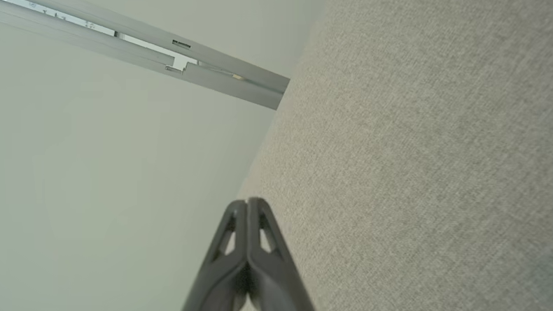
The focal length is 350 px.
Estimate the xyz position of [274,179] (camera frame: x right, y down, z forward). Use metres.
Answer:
(-0.002, 0.026, 0.362)

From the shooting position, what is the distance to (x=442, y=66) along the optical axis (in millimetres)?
201

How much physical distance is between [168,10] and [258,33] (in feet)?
0.59

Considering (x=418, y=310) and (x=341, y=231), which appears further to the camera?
(x=341, y=231)

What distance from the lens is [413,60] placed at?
223 mm

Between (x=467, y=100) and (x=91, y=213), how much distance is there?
2.705 ft

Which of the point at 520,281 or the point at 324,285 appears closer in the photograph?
the point at 520,281

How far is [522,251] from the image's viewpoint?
14.1 centimetres

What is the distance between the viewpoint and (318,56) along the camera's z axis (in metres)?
0.36

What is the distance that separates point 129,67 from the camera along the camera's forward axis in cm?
66.8

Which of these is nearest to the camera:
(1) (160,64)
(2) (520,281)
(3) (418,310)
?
(2) (520,281)

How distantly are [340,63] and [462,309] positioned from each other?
210 mm

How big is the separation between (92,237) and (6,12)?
1.710 ft

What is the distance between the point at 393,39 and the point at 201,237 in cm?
76.7

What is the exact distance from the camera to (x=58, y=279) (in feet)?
2.76

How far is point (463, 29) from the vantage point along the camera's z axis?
0.646ft

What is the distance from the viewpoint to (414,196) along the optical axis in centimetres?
19.2

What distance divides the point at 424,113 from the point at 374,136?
38 millimetres

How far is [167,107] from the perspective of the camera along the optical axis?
0.72 meters

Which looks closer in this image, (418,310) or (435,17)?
(418,310)

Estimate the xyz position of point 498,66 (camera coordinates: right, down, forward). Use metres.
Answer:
(0.101, -0.040, 0.172)

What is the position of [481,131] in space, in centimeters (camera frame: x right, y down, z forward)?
(9.4, -1.1, 17.0)

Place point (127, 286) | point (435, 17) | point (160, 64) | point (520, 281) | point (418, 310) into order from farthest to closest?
1. point (127, 286)
2. point (160, 64)
3. point (435, 17)
4. point (418, 310)
5. point (520, 281)
